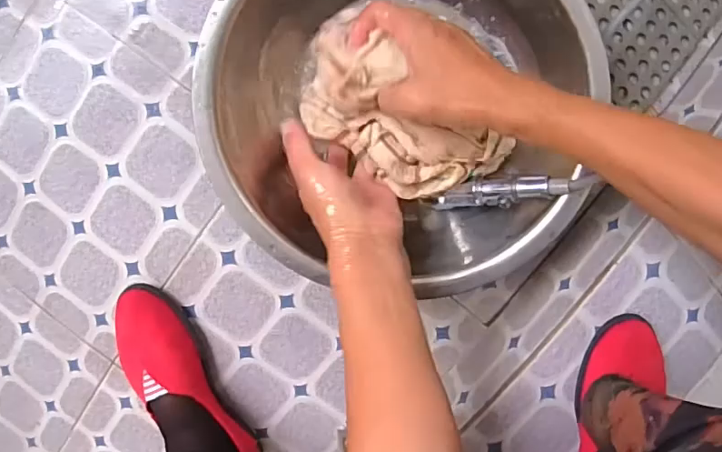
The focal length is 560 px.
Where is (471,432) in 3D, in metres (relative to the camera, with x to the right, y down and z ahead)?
(0.104, 0.189, 0.487)

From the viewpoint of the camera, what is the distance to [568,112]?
0.327 meters

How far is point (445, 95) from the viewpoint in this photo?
0.370 metres

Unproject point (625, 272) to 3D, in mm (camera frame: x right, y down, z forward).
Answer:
(234, 36, 456)

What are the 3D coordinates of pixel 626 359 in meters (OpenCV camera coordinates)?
(0.244, 0.115, 0.460)

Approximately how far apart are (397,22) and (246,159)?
0.176 metres

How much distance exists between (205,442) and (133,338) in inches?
5.05

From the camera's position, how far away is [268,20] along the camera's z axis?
44.2 cm

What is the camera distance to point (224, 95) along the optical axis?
436mm

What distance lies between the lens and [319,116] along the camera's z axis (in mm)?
497

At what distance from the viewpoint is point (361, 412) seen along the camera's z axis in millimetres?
358

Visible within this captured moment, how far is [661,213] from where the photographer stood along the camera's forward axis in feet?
1.014

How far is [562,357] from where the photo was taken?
47.1cm

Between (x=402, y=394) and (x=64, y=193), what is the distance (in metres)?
0.407

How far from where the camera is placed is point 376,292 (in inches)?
15.26
